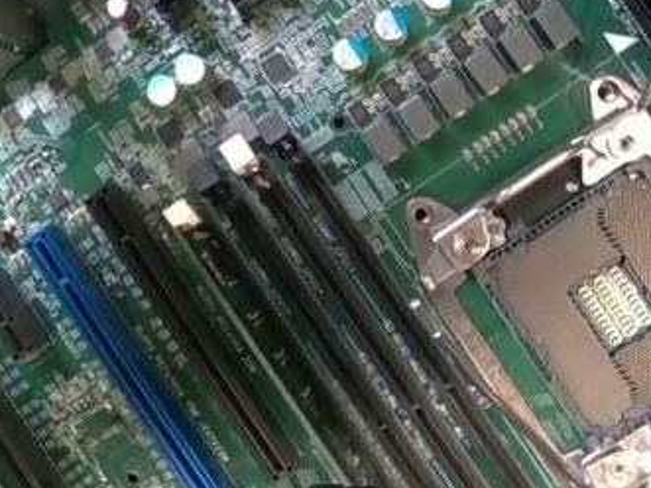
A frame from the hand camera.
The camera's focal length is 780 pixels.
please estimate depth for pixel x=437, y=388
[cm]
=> The depth is 20.5 centimetres.
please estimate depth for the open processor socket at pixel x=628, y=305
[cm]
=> The depth is 20.6 centimetres.
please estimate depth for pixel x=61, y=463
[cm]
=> The depth is 21.7 centimetres.
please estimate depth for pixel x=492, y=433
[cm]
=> The depth is 20.8 centimetres.
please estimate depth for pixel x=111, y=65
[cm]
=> The depth is 20.6 centimetres.
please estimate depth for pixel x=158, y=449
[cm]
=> The depth is 21.5 centimetres.
